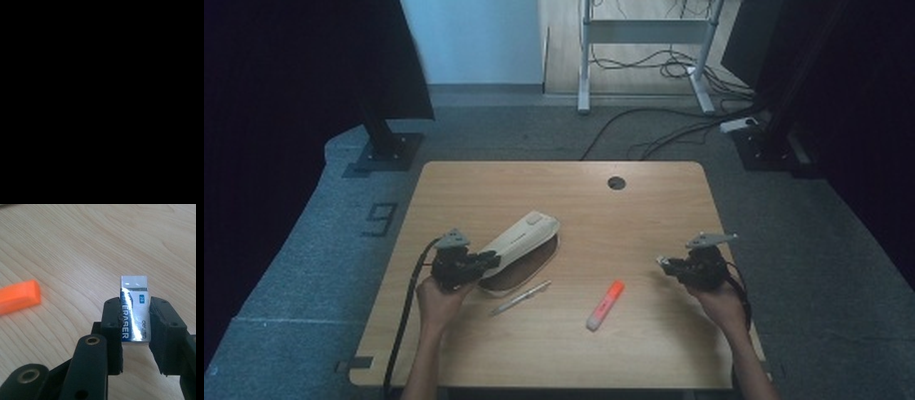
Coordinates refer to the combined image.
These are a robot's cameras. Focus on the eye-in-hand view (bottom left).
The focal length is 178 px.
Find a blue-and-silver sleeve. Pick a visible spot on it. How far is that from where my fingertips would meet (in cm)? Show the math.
Where the fingertips would meet: at (133, 311), depth ≈ 11.2 cm
Blue-and-silver sleeve: at (133, 311), depth ≈ 9.0 cm
Forward = object depth − fingertip depth = 9.0 − 11.2 = -2.2 cm
Right of the fingertips ≈ -0.2 cm
Down from the fingertips ≈ -0.2 cm
Total distance = √(forward² + right² + down²) = √((-2.2)² + (-0.2)² + (-0.2)²) = 2.2 cm
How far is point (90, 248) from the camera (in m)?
0.20
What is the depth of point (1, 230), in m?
0.23
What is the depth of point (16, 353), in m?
0.15
